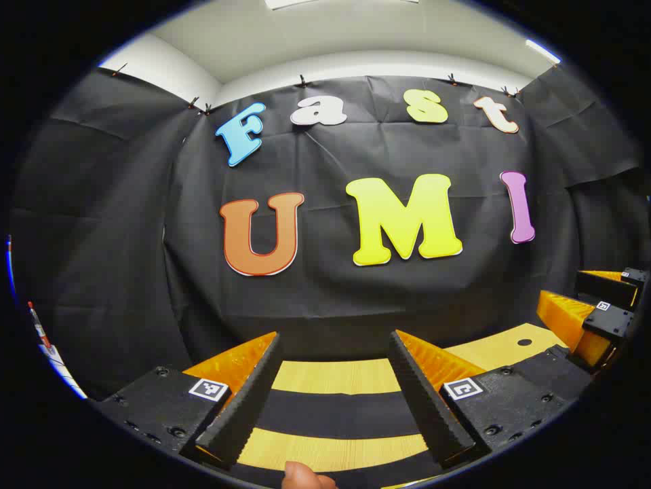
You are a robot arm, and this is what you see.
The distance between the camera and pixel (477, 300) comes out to 58.5 cm.
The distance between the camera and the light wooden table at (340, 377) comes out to 54.1 cm.
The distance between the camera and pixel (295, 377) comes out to 54.9 cm.
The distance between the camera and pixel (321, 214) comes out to 66.5 cm.
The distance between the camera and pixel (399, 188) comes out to 63.9 cm.
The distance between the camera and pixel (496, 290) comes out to 57.9 cm.
